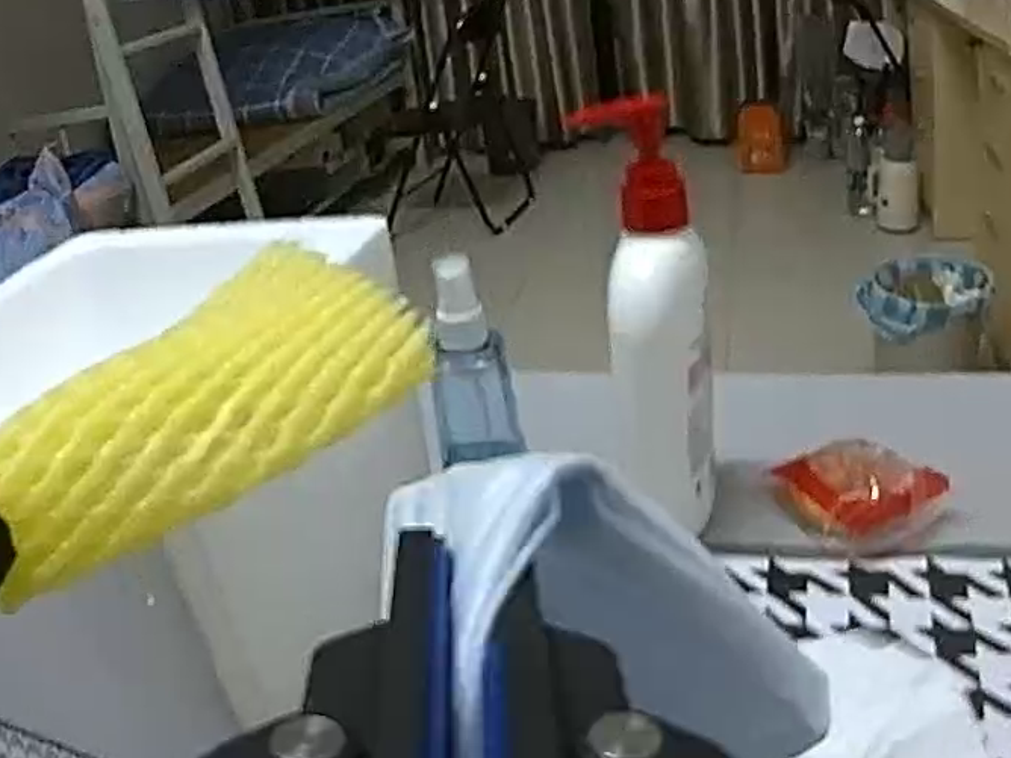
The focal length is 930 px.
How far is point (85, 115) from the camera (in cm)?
210.3
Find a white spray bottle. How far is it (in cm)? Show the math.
Pixel: (656, 267)
Opposite edges: (609, 322), (706, 308)
Apparent span = sqrt((706 - 609)^2 + (322 - 308)^2) = 98 px
Physical span ≈ 4.0 cm
Depth = focal length * physical span / apparent span = 930 * 4.0 / 98 = 38.0 cm
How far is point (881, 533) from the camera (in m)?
0.372
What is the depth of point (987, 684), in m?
0.294
